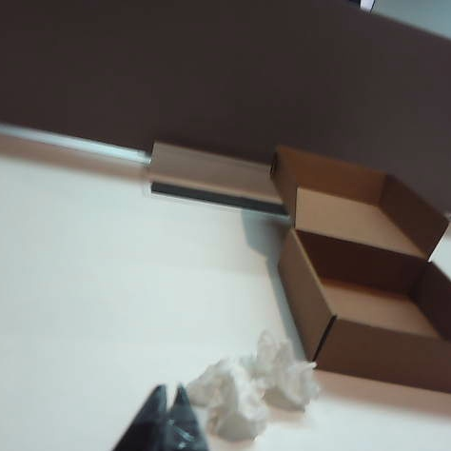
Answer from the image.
For alignment with the box at (395, 366), the direction of travel is right.
Looking down the gripper's axis, the fingertips are behind the box at (395, 366) by 24.3 centimeters.
